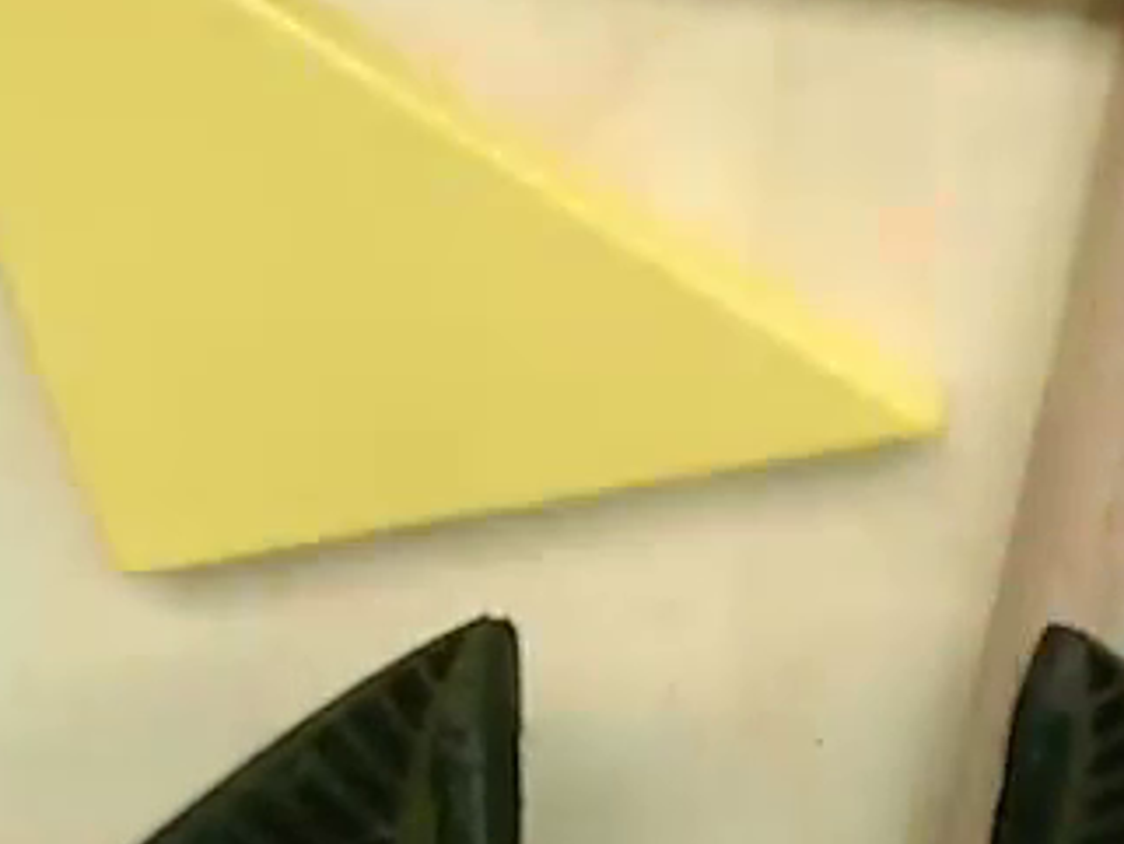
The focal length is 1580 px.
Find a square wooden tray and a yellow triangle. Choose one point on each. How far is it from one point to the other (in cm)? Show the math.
Square wooden tray: at (954, 68), depth ≈ 12.3 cm
Yellow triangle: at (323, 313), depth ≈ 12.2 cm
Gap across the image ≈ 5.2 cm
Depth gap = 12.3 - 12.2 = 0.1 cm
Straight-line distance = √(gap across the image² + depth gap²) = √(5.2² + 0.1²) = 5.2 cm
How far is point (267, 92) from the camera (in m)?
0.117
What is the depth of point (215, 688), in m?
0.142
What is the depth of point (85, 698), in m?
0.143
